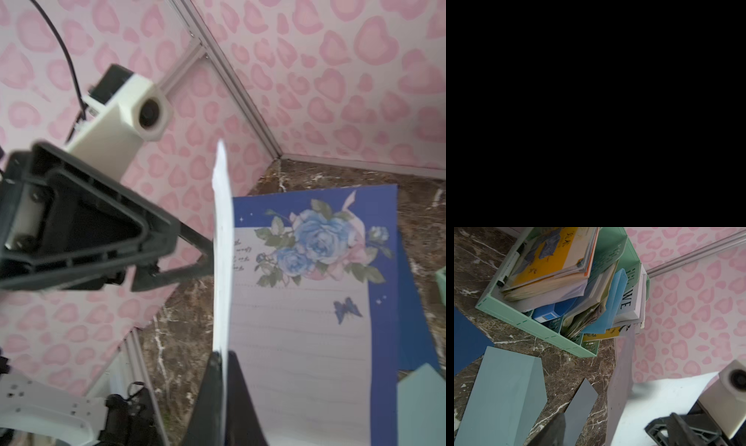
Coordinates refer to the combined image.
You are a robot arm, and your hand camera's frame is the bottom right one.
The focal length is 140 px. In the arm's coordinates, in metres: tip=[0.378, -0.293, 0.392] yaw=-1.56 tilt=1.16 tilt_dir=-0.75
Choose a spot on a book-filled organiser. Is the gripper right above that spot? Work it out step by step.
Book-filled organiser: pixel (507, 311)
Spot straight below the gripper: (463, 393)
Gap right in the picture ≈ 0.021 m
Gap up in the picture ≈ 0.163 m
Picture right, in the arm's axes = (cos(yaw), sin(yaw)) = (cos(-1.56), sin(-1.56)) = (0.011, -1.000)
Picture up, in the arm's axes = (-sin(yaw), cos(yaw)) = (1.000, 0.011)
Move = gap right · picture right + gap up · picture up = 0.021 · (0.011, -1.000) + 0.163 · (1.000, 0.011) = (0.163, -0.019) m
Goal = tip + move = (0.378, -0.293) + (0.163, -0.019) = (0.541, -0.312) m
Distance to move = √(0.163² + (-0.019)²) = 0.164 m
Lined up (within 0.02 m)? 0.164 ≥ 0.02, so no
